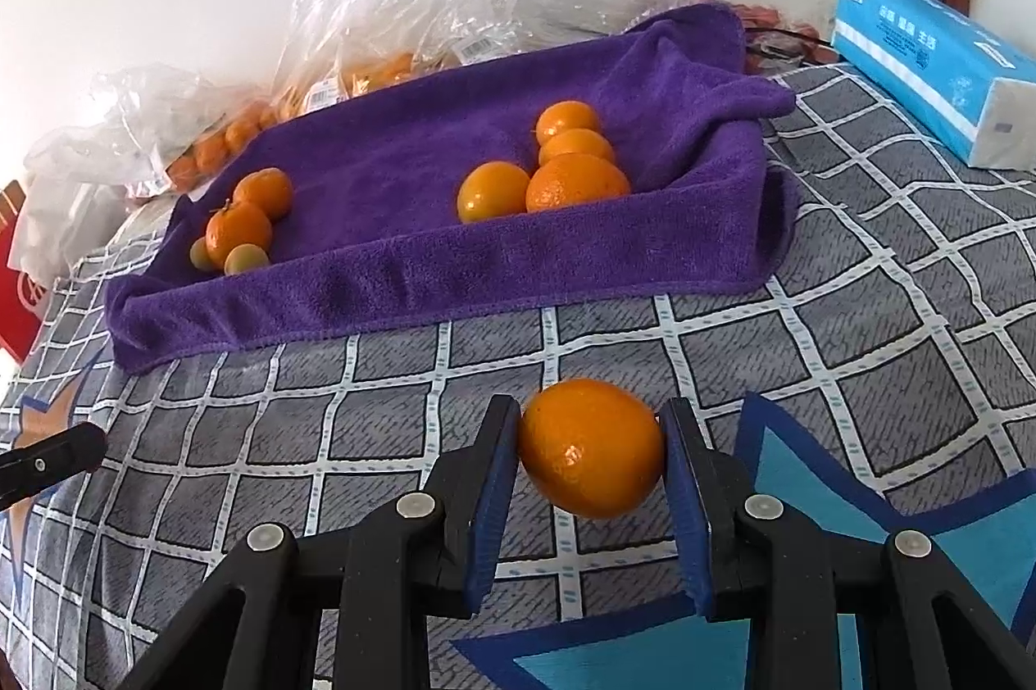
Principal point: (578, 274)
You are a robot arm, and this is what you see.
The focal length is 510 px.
Roughly where is the blue tissue pack relative to the camera, in centimeters? Use x right, y up, z forward for the axes and give x, y, z.
=> (18.6, 9.7, 18.2)
